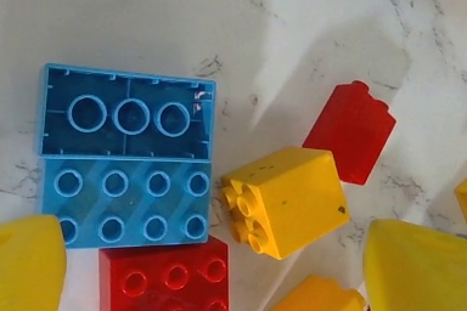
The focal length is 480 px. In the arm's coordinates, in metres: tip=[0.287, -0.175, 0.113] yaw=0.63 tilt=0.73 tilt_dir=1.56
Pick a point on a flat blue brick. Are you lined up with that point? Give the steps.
Flat blue brick: pixel (127, 152)
Going straight down, the gripper lands at: (109, 188)
Offset right in the picture ~ 0.007 m
Offset up in the picture ~ 0.012 m
Picture right, in the arm's axes = (cos(yaw), sin(yaw)) = (cos(0.63), sin(0.63)) = (0.808, 0.589)
Picture up, in the arm's axes = (-sin(yaw), cos(yaw)) = (-0.589, 0.808)
Move = offset right * picture right + offset up * picture up = 0.007 * (0.808, 0.589) + 0.012 * (-0.589, 0.808) = (-0.001, 0.014) m
New position = tip + move = (0.287, -0.175) + (-0.001, 0.014) = (0.286, -0.161) m
Distance to move = sqrt((-0.001)**2 + 0.014**2) = 0.014 m
Lined up (within 0.02 m)? 0.014 < 0.02, so yes
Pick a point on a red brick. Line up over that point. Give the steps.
Red brick: pixel (163, 290)
Going straight down, the gripper lands at: (109, 188)
Offset right in the picture ~ 0.022 m
Offset up in the picture ~ -0.040 m
Picture right, in the arm's axes = (cos(yaw), sin(yaw)) = (cos(0.63), sin(0.63)) = (0.808, 0.589)
Picture up, in the arm's axes = (-sin(yaw), cos(yaw)) = (-0.589, 0.808)
Move = offset right * picture right + offset up * picture up = 0.022 * (0.808, 0.589) + (-0.040) * (-0.589, 0.808) = (0.041, -0.019) m
New position = tip + move = (0.287, -0.175) + (0.041, -0.019) = (0.328, -0.194) m
Distance to move = sqrt(0.041**2 + (-0.019)**2) = 0.045 m
Already lined up (within 0.02 m)? 0.045 >= 0.02, so no
